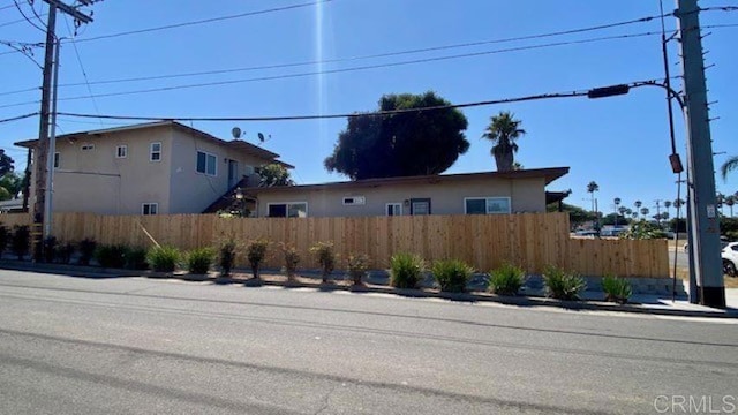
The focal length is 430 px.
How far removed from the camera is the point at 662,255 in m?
12.2

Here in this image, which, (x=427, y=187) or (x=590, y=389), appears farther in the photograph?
(x=427, y=187)

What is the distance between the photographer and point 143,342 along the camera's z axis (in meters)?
6.01

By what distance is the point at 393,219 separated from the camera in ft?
50.6

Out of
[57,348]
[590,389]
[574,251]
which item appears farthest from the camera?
[574,251]

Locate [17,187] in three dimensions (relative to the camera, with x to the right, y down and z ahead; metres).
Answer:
(-42.64, -2.45, 52.59)

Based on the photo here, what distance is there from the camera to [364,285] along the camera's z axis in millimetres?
12938

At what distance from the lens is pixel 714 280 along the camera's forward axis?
1054 centimetres

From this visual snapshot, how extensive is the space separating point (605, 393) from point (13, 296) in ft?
38.6

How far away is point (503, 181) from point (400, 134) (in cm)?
1865

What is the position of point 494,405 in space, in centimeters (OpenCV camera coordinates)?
(118, 187, 409)

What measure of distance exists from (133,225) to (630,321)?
19.3 metres

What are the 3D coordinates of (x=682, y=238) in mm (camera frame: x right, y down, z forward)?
(32779, 3199, 45344)

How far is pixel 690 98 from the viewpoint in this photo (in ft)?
36.9

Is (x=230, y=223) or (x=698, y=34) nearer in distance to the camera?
(x=698, y=34)

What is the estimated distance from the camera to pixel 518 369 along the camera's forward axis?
5215 mm

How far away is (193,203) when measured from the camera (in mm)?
24578

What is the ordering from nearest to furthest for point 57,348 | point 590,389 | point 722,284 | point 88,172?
point 590,389 → point 57,348 → point 722,284 → point 88,172

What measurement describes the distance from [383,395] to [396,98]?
118 feet

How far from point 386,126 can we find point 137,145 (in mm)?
18803

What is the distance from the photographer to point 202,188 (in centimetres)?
2527

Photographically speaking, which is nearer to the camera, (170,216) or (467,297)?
(467,297)

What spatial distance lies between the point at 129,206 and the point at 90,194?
3.17m
